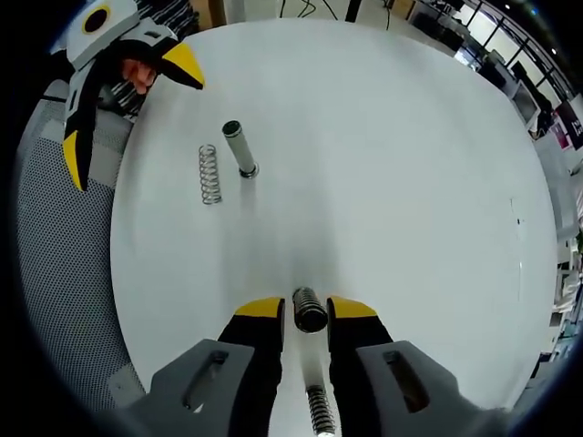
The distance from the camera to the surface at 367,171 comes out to 0.16 meters.
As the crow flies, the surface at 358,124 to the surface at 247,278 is 0.17 meters.
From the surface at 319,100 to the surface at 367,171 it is 0.09 meters.
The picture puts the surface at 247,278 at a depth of 0.13 meters.
